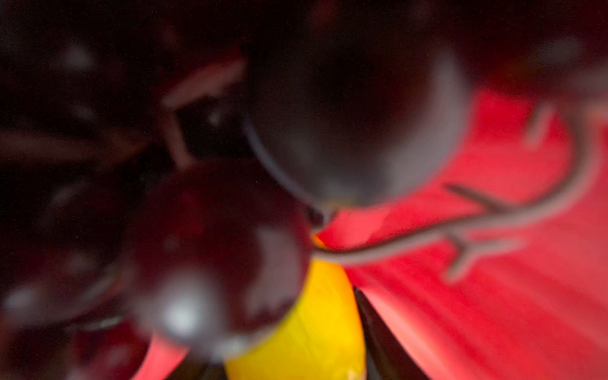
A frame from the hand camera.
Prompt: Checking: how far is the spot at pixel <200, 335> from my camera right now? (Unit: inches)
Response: 1.5

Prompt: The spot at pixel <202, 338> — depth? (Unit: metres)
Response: 0.038

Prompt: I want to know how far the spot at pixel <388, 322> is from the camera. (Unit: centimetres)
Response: 10.1

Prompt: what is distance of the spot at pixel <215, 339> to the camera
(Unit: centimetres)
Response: 3.8

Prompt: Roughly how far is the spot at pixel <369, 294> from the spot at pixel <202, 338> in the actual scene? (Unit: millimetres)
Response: 90

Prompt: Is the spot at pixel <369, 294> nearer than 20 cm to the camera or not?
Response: yes

